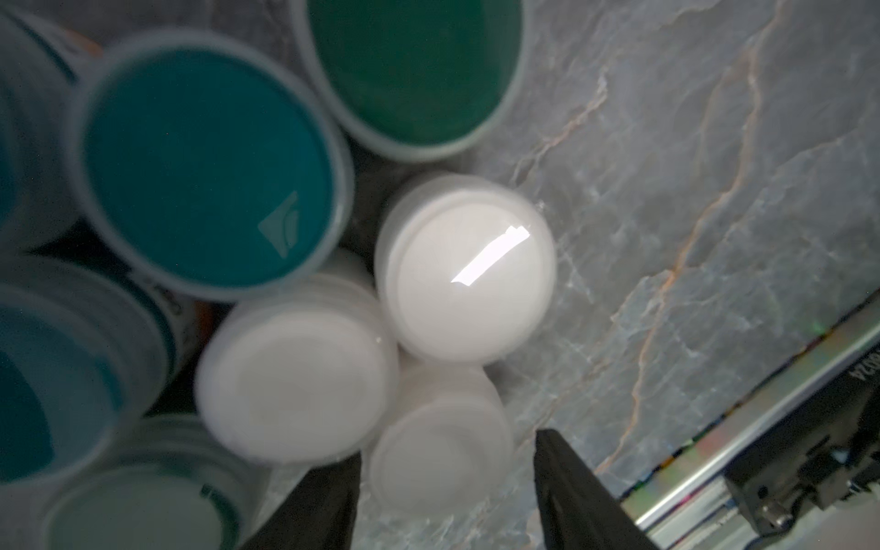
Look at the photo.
Operator: Is moving up or moving down in the wrist cam view what aims the gripper at the white can @ (298,363)? Return JSON.
Robot: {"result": "up"}
Operator: Depth reading at the white can @ (298,363), in inches? Roughly is fine. Return JSON.
Robot: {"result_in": 2}
Operator: lateral/vertical alignment correction for the green-lidded can @ (212,174)
Answer in inches. Roughly is fine. Return JSON. Positive means left and down.
Robot: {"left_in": 1, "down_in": -3}
Operator: Is the tool tip left of the white can @ (298,363)? Return JSON.
Robot: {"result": false}
